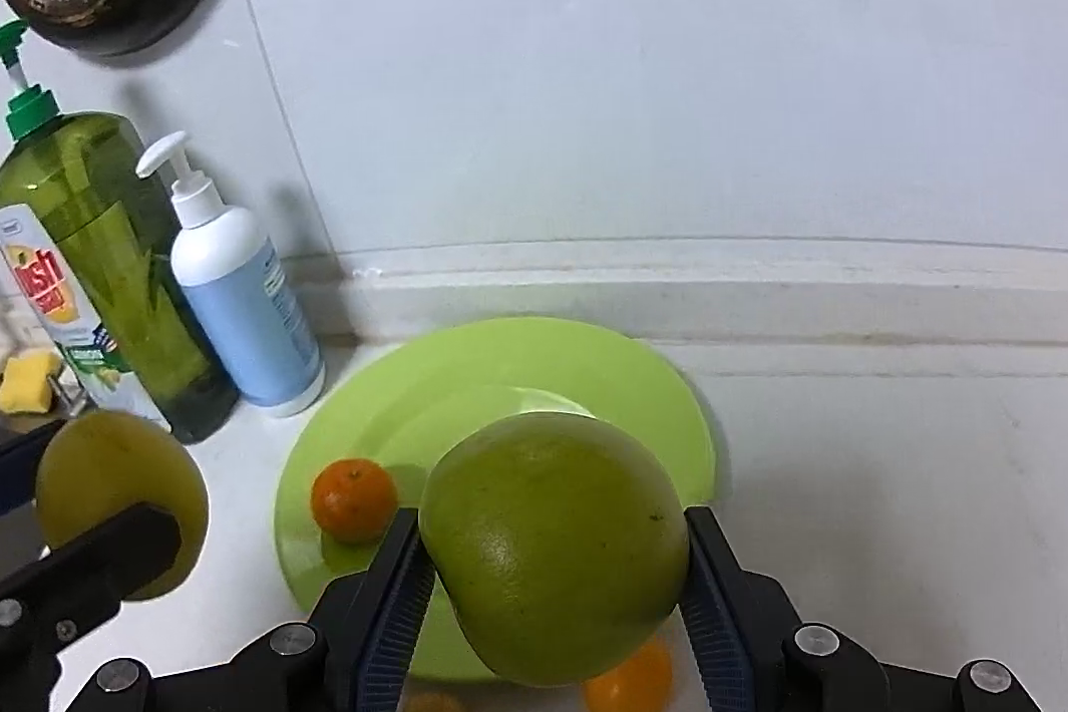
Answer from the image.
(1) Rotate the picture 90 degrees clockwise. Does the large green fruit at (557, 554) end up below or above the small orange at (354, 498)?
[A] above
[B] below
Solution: [B] below
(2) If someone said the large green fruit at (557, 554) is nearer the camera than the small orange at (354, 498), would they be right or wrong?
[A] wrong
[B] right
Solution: [B] right
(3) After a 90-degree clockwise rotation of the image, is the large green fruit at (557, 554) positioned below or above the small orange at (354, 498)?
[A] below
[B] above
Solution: [A] below
